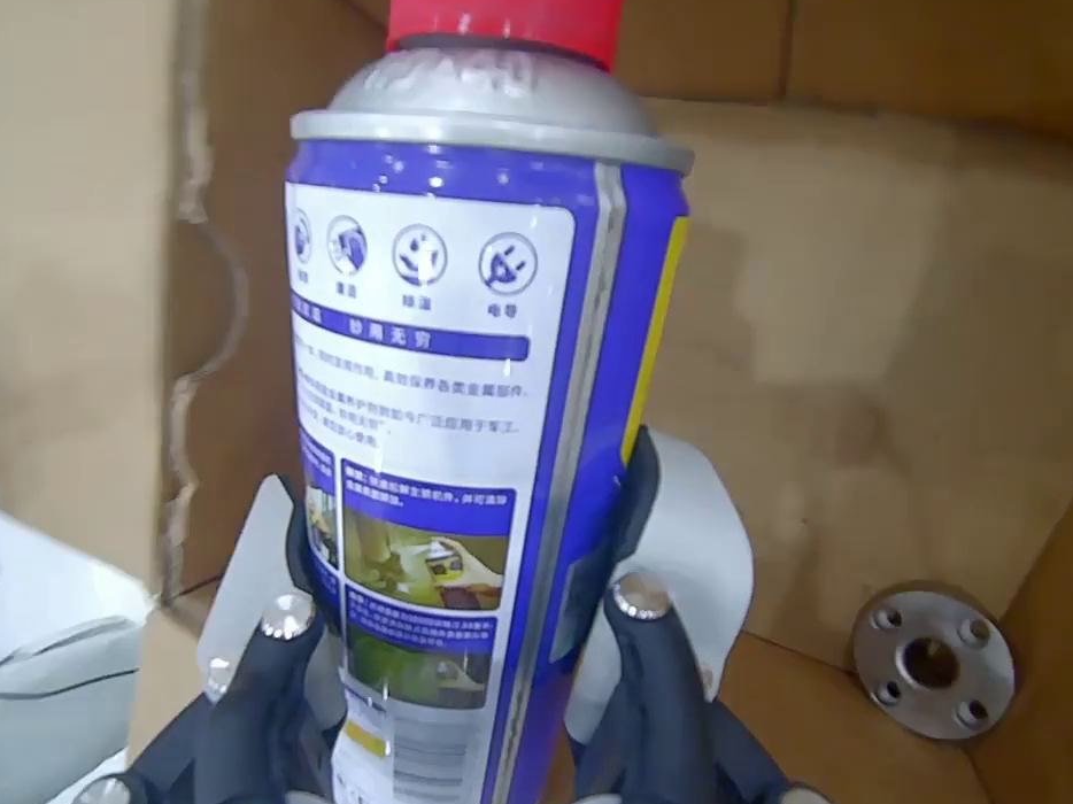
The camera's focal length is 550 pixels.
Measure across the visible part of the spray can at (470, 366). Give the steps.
Actual size ≈ 5.7 cm
Opposite edges: (295, 366), (650, 366)
Apparent size = 650 − 295 = 355 px
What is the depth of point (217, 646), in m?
0.088
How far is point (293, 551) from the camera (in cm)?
10.2
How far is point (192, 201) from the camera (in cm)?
16.5
